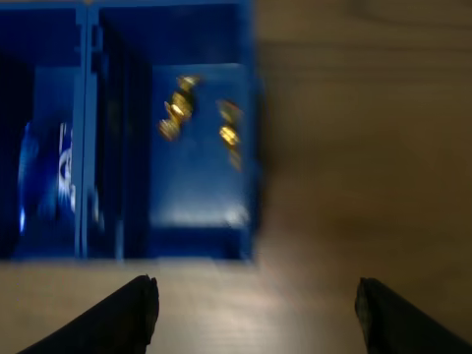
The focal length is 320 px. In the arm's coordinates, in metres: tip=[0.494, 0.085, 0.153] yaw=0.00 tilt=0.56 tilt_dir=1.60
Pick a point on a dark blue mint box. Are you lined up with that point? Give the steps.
Dark blue mint box: at (28, 141)
Where the gripper would land: (266, 230)
Gap right in the picture ≈ -0.175 m
Gap up in the picture ≈ 0.063 m
Picture right, in the arm's axes = (cos(yaw), sin(yaw)) = (cos(0.00), sin(0.00)) = (1.000, 0.000)
Picture up, in the arm's axes = (-sin(yaw), cos(yaw)) = (0.000, 1.000)
Move = gap right * picture right + gap up * picture up = -0.175 * (1.000, 0.000) + 0.063 * (0.000, 1.000) = (-0.175, 0.063) m
Goal = tip + move = (0.494, 0.085) + (-0.175, 0.063) = (0.319, 0.148) m
Length of the move = sqrt((-0.175)^2 + 0.063^2) = 0.186 m
Lined up (within 0.02 m)? 0.186 >= 0.02, so no
